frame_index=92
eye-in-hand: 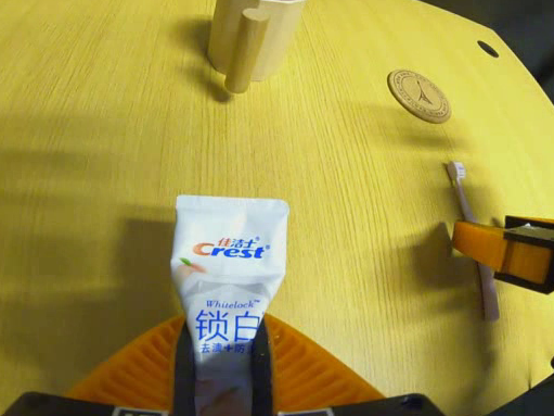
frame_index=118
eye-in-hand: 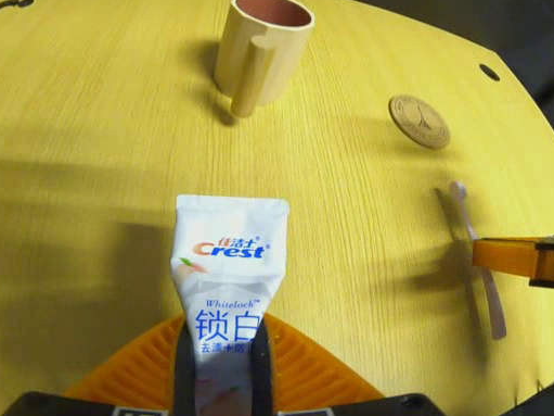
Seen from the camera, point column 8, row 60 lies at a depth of 257 millimeters.
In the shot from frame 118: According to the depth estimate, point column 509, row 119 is 502 millimeters from the camera.
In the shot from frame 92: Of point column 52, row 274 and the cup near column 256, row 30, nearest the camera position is point column 52, row 274.
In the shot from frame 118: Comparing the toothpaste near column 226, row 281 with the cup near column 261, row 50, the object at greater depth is the cup.
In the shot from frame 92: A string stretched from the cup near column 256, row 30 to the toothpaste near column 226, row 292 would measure 198 millimeters.
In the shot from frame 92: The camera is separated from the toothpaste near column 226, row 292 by 126 millimeters.
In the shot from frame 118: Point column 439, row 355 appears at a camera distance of 252 millimeters.
